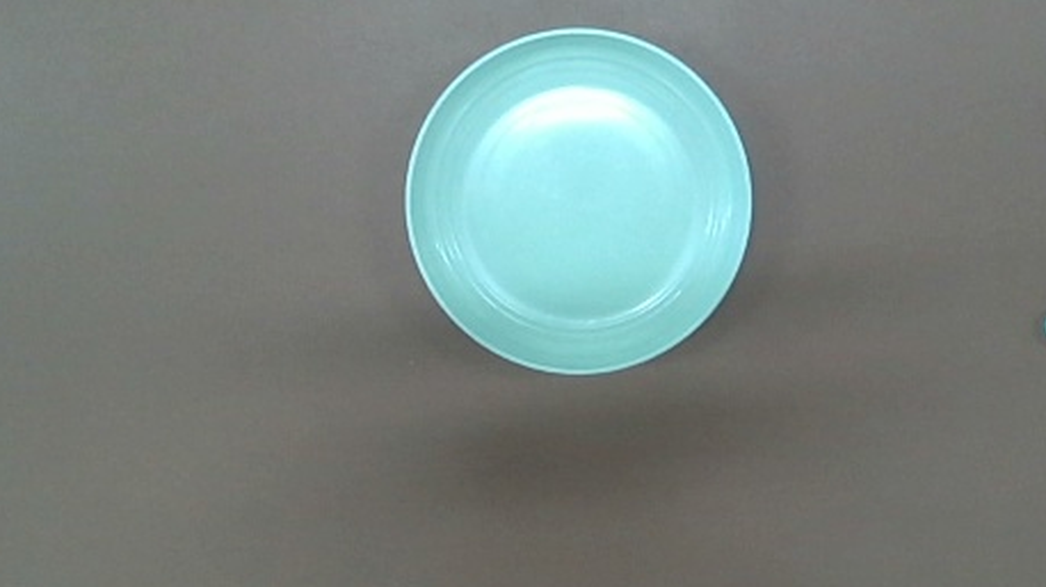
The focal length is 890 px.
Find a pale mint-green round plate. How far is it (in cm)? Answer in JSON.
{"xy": [581, 177], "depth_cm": 51.9}
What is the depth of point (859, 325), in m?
0.540
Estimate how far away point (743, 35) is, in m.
0.510
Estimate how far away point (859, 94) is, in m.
0.515
